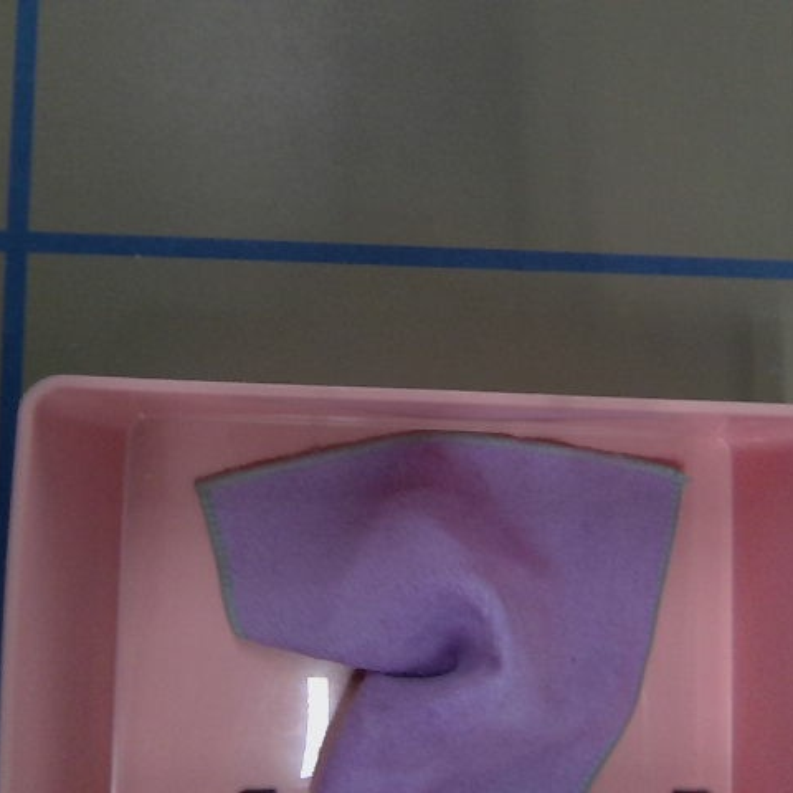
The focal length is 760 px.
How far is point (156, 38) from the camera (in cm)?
37.9
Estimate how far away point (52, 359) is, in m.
0.37
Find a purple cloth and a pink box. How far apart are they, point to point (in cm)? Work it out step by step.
Purple cloth: at (456, 562), depth ~ 32.9 cm
Pink box: at (68, 579), depth ~ 30.0 cm
Difference in the image plane ~ 15.4 cm
Depth difference = 32.9 - 30.0 = 2.9 cm
Distance = sqrt(difference in the image plane**2 + depth difference**2) = sqrt(15.4**2 + 2.9**2) = 15.7 cm
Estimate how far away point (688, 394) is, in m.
0.39
